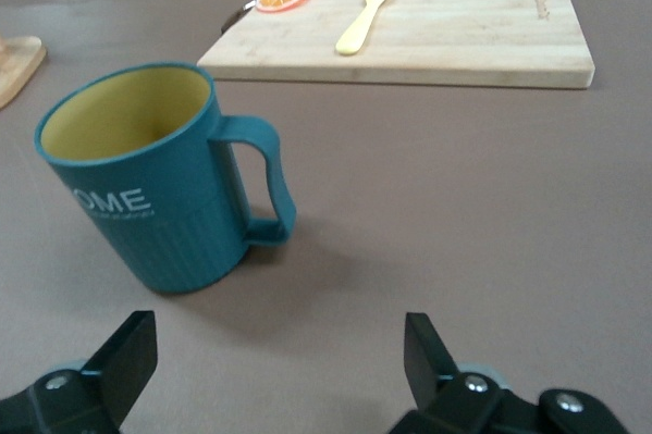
Comparing distances from the fingertips to the handle located at [254, 132] and to the cup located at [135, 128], the shorter one belongs to the handle.
